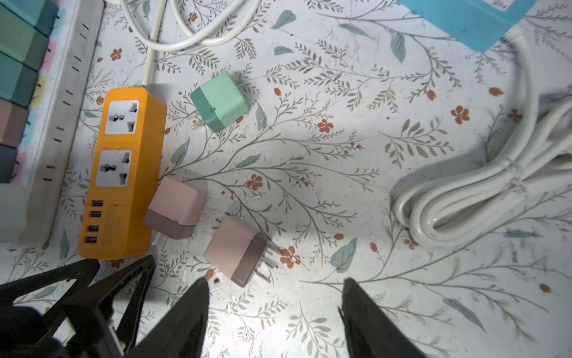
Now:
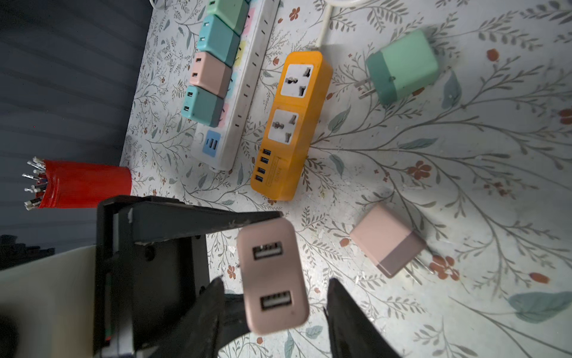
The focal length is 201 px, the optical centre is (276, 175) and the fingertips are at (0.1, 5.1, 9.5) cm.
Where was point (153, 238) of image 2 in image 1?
out of view
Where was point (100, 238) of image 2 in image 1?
out of view
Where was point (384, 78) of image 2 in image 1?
[207, 109]
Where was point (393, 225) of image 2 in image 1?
[240, 235]
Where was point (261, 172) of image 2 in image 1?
[93, 230]
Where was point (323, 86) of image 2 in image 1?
[157, 121]
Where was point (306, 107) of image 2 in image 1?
[139, 142]
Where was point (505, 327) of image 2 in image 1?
[334, 284]
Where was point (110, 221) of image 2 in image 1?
out of view
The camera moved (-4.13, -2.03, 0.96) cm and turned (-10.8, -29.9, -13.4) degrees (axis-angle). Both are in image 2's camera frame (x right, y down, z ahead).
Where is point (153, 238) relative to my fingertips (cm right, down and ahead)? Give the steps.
Same point in image 1: out of view, so can't triangulate
Estimated depth ≈ 11.0 cm
Right of the camera ≈ -6.7 cm
Down from the camera ≈ 3.2 cm
Offset = (right, down, depth) - fingertips = (-6.7, 3.2, 11.0) - (0.1, 5.1, 9.5) = (-6.8, -1.9, 1.5) cm
Is that point where the fingertips would close? no
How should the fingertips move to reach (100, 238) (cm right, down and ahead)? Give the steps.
Same point in image 1: out of view, so can't triangulate
Estimated depth ≈ 12.2 cm
Right of the camera ≈ -10.7 cm
Down from the camera ≈ 3.6 cm
Offset = (right, down, depth) - fingertips = (-10.7, 3.6, 12.2) - (0.1, 5.1, 9.5) = (-10.8, -1.5, 2.7) cm
Is that point where the fingertips would close? no
